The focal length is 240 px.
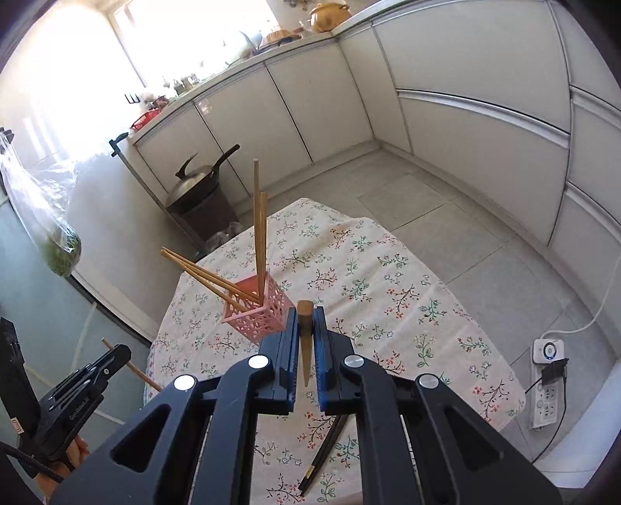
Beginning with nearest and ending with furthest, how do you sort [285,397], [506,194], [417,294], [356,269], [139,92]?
1. [285,397]
2. [417,294]
3. [356,269]
4. [506,194]
5. [139,92]

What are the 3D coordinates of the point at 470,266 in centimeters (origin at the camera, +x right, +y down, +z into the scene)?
(48.8, 2.8, 59.3)

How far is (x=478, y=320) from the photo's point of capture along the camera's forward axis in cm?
48.2

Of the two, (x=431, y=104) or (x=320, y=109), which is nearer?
(x=431, y=104)

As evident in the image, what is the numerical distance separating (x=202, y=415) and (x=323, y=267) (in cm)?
41.0

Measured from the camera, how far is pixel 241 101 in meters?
0.998

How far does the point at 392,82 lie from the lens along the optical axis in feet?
2.449

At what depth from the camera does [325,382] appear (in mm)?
67

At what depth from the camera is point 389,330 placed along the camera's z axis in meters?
0.315

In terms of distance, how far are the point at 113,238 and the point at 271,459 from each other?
0.855 metres

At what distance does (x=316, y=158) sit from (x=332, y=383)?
1.374m

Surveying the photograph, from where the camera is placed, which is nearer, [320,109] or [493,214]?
[493,214]

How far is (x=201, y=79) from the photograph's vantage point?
1.266 meters

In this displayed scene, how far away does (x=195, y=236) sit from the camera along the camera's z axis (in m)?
1.102

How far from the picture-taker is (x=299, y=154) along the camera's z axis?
1.260 m

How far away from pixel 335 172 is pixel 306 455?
134.2 cm

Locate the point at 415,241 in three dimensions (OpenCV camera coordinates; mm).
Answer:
(368, -51, 750)
